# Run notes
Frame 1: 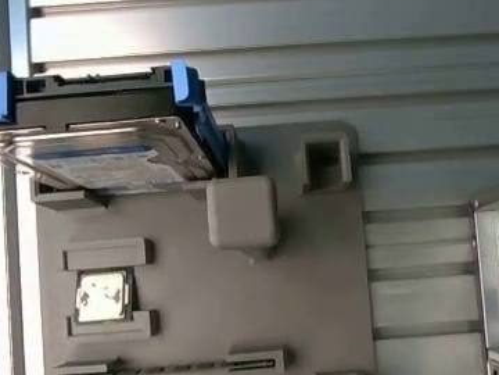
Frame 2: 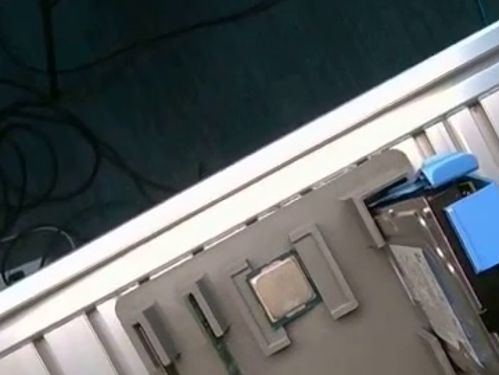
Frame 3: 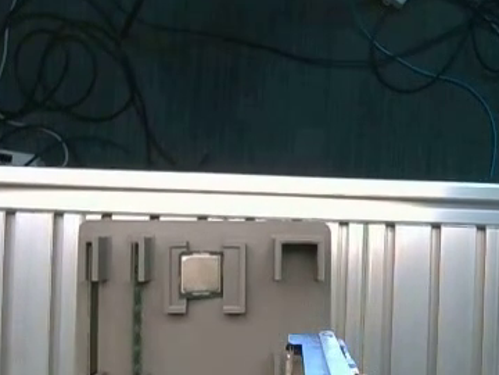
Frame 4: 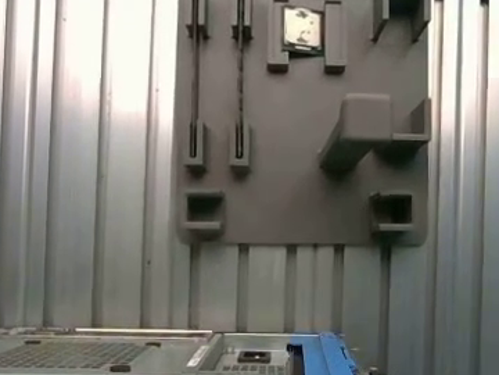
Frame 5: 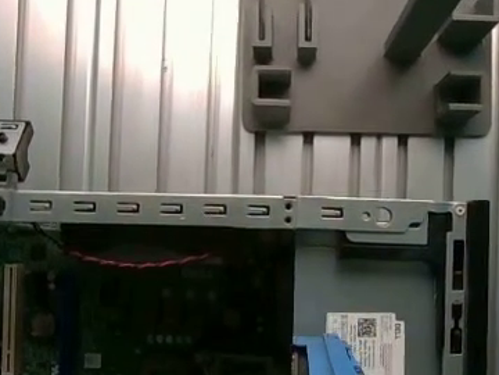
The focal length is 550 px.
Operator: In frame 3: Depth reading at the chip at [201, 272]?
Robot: 44.7 cm
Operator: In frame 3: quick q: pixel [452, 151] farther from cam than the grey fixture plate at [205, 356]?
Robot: yep
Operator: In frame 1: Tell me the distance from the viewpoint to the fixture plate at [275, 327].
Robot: 35.8 cm
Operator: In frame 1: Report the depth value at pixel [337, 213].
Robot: 36.8 cm
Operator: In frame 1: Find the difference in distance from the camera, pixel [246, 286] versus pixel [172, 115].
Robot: 13.3 cm
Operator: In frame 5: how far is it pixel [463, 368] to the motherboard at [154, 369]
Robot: 24.7 cm
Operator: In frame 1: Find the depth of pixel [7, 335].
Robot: 37.9 cm
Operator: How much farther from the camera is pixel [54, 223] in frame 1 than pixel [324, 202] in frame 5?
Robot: 10.2 cm
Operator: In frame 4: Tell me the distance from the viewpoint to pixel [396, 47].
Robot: 46.7 cm
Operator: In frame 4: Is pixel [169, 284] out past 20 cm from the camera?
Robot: yep
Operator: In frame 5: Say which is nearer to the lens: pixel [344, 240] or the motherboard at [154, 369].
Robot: pixel [344, 240]
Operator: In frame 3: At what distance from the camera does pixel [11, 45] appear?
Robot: 138.7 cm
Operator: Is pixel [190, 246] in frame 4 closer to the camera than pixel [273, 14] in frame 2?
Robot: yep
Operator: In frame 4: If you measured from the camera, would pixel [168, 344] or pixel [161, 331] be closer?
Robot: pixel [168, 344]
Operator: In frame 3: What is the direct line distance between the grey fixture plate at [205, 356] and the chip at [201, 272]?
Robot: 6.9 cm
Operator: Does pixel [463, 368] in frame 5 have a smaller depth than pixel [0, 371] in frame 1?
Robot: yep
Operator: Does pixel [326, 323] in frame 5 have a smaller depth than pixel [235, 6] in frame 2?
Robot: yep
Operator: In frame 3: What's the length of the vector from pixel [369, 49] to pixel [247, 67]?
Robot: 29.6 cm
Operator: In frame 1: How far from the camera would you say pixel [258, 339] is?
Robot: 35.8 cm
